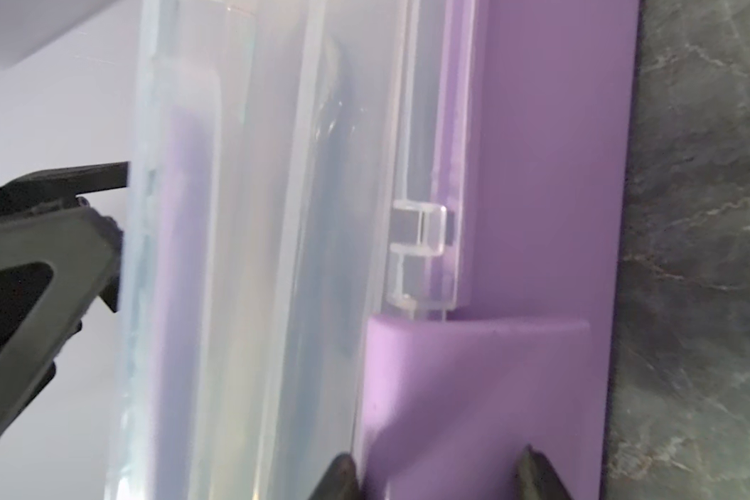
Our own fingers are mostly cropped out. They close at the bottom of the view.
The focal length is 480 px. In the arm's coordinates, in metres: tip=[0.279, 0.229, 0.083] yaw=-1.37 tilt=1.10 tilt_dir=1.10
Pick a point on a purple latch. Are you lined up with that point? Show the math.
Purple latch: pixel (473, 389)
Where the gripper would land if lowered straight down: (654, 429)
Offset right in the image ≈ 0.011 m (as if seen from straight overhead; perspective puts the point's pixel left of the landing spot)
Offset up in the image ≈ 0.019 m
Image right, in the arm's axes = (cos(yaw), sin(yaw)) = (cos(-1.37), sin(-1.37)) = (0.199, -0.980)
Image up, in the arm's axes = (-sin(yaw), cos(yaw)) = (0.980, 0.199)
Move = offset right × image right + offset up × image up = 0.011 × (0.199, -0.980) + 0.019 × (0.980, 0.199) = (0.021, -0.007) m
Goal = tip + move = (0.279, 0.229) + (0.021, -0.007) = (0.300, 0.222) m
Distance to move = √(0.021² + (-0.007)²) = 0.022 m
Lined up (within 0.02 m)? 0.022 ≥ 0.02, so no
